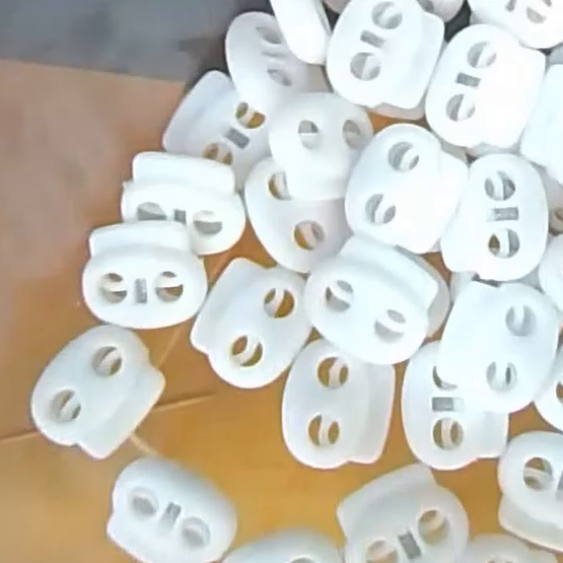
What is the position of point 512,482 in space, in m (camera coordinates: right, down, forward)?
(0.040, 0.035, 0.135)

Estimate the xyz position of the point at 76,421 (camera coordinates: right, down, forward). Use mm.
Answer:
(-35, 24, 142)

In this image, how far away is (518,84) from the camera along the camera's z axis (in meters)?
0.132

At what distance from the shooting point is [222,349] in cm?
14.0

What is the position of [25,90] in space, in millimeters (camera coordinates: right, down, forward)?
(-70, -53, 221)

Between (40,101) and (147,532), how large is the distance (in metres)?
0.132

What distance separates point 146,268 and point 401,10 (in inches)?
2.55

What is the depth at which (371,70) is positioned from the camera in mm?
137

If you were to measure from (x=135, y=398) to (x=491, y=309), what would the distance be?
6.4 centimetres

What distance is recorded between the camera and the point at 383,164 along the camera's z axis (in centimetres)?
13.5

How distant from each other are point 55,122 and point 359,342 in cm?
13.1

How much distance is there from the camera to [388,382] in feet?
0.458

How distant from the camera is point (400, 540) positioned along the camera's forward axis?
134 mm

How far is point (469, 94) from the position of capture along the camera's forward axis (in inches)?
5.29

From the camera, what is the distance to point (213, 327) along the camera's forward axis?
0.464 ft

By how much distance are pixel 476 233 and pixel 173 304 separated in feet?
0.180

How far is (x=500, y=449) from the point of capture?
136 mm

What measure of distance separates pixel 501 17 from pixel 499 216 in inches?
1.43
